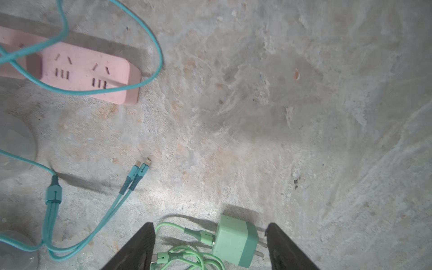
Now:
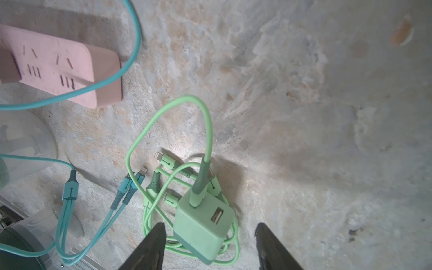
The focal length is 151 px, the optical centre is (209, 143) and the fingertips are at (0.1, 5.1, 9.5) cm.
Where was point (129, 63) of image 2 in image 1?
[153, 76]
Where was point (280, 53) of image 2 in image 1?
[248, 79]
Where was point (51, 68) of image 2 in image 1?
[85, 72]
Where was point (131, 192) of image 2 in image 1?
[137, 179]
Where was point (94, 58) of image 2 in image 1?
[131, 69]
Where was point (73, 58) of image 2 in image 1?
[112, 67]
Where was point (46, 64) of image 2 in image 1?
[80, 69]
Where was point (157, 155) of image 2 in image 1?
[162, 147]
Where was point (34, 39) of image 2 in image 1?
[75, 50]
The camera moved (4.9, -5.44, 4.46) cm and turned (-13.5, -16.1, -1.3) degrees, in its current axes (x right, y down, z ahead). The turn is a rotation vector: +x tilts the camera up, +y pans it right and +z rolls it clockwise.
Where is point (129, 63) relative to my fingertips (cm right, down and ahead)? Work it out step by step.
Match in image 1: (153, 76)
Lens distortion: small
With the camera's turn undone = (153, 76) rotated by (13.5, 16.1, 1.3) degrees = (195, 33)
Parallax in x = 195 − 129 = 66 px
Pixels from centre = 195 − 209 = -14 px
Depth = (focal length × move right − pixels from centre × move ahead) ÷ parallax = (151 × 4.9 − (-14) × 4.46) ÷ 66 = (739.9 − (-62.44)) ÷ 66 = 802.34 ÷ 66 = 12.2 cm
Right of the camera ≈ -6.5 cm
Down from the camera ≈ -6.0 cm
From the fingertips = (right, down, depth) − fingertips = (-6.5, -6.0, 12.2) − (0.1, 5.1, 9.5) = (-6.6, -11.1, 2.7) cm
Between the fingers? no
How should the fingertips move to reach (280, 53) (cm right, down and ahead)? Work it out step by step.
Match in image 1: (248, 79)
Lens distortion: small, but non-square pixels can throw off triangulation
Depth by eye ≈ 9.2 cm
Right of the camera ≈ 4.4 cm
Down from the camera ≈ -5.1 cm
From the fingertips = (right, down, depth) − fingertips = (4.4, -5.1, 9.2) − (0.1, 5.1, 9.5) = (4.3, -10.2, -0.3) cm
Between the fingers? no
